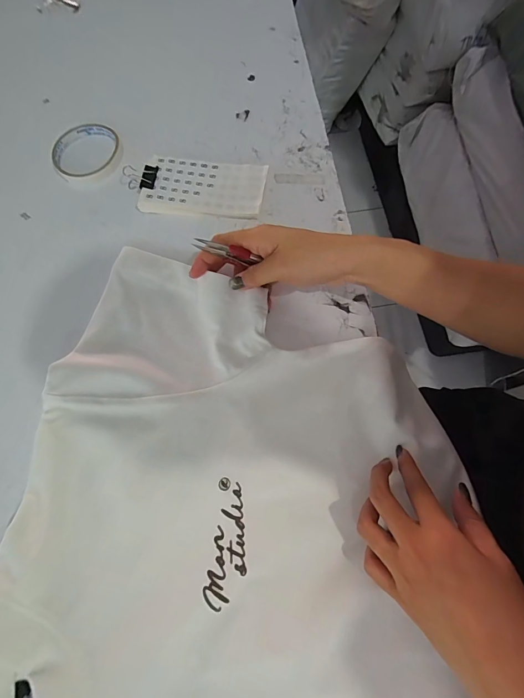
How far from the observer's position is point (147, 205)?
0.415 m

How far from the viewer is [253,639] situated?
281 millimetres

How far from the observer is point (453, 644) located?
0.216 m

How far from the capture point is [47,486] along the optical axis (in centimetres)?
32.0

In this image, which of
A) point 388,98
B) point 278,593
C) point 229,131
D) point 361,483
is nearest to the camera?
point 278,593

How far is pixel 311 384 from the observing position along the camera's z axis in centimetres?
34.4

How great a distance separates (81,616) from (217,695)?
123mm

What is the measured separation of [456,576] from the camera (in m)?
0.226

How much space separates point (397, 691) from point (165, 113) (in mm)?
651

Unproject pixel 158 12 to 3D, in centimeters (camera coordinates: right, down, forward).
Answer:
(-15.5, -50.4, 53.3)

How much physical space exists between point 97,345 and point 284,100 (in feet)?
1.304

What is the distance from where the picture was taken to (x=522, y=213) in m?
0.847

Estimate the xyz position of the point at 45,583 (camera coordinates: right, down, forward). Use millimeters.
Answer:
(-177, 192, 291)

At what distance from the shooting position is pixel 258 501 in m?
0.319

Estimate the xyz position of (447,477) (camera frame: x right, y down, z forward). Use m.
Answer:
(0.172, 0.119, 0.331)

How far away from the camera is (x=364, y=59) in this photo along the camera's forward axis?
1.163m

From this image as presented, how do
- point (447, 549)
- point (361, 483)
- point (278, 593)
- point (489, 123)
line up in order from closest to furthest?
point (447, 549) < point (278, 593) < point (361, 483) < point (489, 123)

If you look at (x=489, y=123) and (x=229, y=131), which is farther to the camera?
(x=489, y=123)

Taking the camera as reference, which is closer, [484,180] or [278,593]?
[278,593]

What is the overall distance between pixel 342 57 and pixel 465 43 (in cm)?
36.5

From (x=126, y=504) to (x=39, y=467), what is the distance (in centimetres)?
9.0

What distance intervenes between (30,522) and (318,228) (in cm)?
40.7
